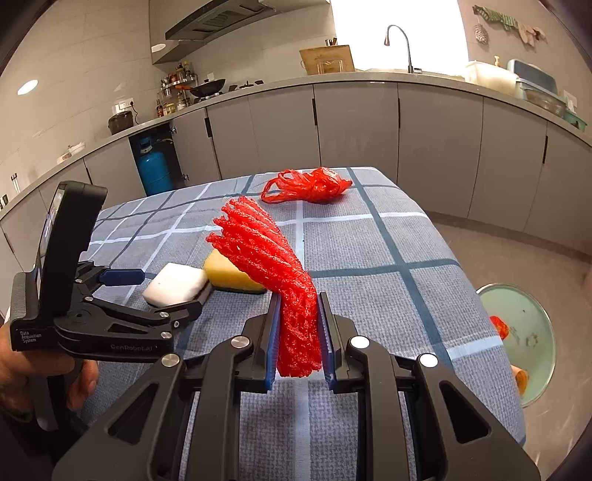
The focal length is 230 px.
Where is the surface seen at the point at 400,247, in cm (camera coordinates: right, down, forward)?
(11.8, 0.5, 24.0)

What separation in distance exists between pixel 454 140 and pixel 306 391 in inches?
45.17

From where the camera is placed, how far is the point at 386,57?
105.7 cm

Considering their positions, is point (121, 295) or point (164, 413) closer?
point (164, 413)

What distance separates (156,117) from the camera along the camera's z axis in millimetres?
1774

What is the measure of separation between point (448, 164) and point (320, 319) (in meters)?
1.146

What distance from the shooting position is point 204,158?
5.202 feet

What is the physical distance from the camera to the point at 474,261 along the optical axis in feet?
2.735

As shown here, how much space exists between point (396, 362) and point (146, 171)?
203.8cm

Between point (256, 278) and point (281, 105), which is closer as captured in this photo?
point (256, 278)

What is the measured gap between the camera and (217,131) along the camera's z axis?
4.581 ft

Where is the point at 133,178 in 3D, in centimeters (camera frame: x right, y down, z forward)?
(-122.6, -48.4, 135.3)

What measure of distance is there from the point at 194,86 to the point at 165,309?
2560mm

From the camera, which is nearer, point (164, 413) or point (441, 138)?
point (164, 413)

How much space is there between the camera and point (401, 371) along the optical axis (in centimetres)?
6.2

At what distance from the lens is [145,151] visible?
59.81 inches

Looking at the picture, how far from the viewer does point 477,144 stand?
2.435ft

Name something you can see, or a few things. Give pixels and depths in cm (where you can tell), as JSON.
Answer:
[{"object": "blue gas cylinder", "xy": [153, 166], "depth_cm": 156.0}, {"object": "pale green bin", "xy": [525, 340]}, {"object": "red foam fruit net", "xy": [275, 266]}]
